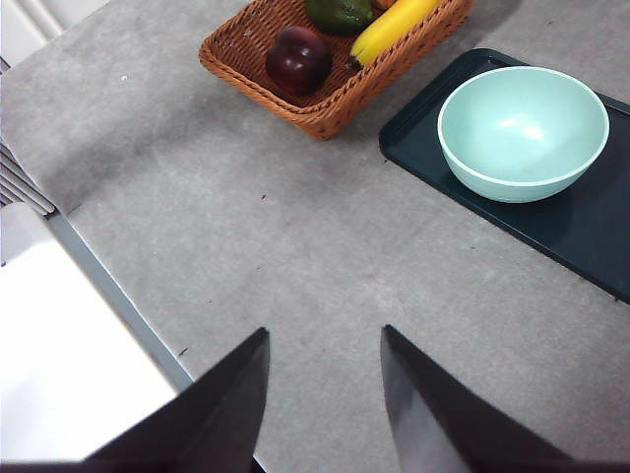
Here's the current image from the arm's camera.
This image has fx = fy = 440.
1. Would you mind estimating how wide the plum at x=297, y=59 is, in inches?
~2.5 inches
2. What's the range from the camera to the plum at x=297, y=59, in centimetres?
~43.2 centimetres
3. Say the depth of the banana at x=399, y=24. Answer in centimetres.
~42.9 centimetres
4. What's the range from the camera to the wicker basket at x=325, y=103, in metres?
~0.381 metres
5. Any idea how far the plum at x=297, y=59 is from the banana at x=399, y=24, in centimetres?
~10.3 centimetres
